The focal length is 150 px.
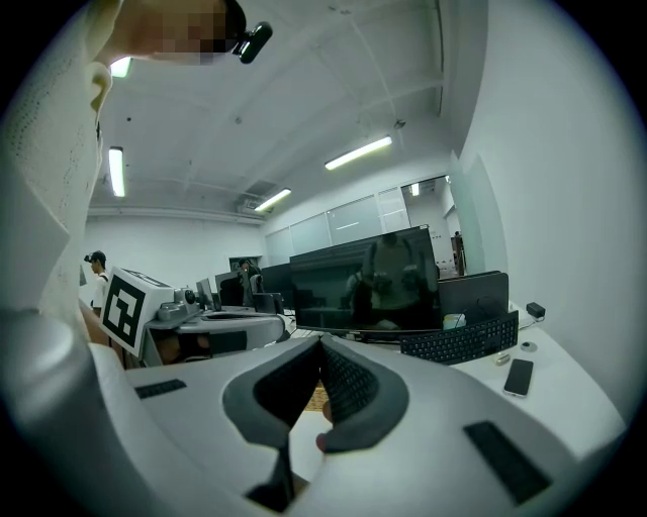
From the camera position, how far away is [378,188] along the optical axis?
2.733m

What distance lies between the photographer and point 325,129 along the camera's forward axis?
2.303m

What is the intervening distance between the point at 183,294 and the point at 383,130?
11.970ft

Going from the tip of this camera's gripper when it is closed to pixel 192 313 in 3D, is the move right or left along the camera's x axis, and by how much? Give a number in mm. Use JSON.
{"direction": "left", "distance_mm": 147}

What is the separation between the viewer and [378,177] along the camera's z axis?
8.858ft

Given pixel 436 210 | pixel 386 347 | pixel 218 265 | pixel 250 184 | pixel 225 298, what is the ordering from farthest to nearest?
pixel 218 265, pixel 250 184, pixel 436 210, pixel 225 298, pixel 386 347

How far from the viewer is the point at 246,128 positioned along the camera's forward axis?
1.928 metres

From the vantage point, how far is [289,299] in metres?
1.216

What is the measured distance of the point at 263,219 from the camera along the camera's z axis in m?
4.460

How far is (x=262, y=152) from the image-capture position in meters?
2.593

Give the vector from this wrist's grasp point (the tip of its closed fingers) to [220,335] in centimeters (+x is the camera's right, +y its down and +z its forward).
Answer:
(-8.8, 1.7, 1.1)

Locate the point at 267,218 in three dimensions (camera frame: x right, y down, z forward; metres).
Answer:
(-1.693, -1.276, 4.382)

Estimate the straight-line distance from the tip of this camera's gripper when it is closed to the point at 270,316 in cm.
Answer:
7.1

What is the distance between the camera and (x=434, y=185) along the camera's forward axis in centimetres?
242.7

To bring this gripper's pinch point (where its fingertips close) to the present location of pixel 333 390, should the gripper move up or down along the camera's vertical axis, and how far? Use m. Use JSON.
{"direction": "down", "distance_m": 0.036}

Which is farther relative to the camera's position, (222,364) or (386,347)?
(386,347)

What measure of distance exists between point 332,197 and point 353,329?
317.5 centimetres

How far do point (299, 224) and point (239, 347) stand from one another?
3.825 m

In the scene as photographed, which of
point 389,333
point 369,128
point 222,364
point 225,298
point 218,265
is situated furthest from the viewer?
point 218,265

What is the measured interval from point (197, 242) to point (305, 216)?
2.846 meters

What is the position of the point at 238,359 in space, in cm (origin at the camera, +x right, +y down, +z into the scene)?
(-4.5, 5.3, 6.6)

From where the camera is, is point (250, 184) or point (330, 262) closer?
point (330, 262)

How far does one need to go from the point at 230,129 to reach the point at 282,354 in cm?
322.1

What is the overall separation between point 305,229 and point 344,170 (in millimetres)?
1648

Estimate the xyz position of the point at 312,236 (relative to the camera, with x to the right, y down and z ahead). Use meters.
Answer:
(-0.249, -0.572, 3.618)

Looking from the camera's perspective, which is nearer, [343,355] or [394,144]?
[343,355]

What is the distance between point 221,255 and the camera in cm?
367.7
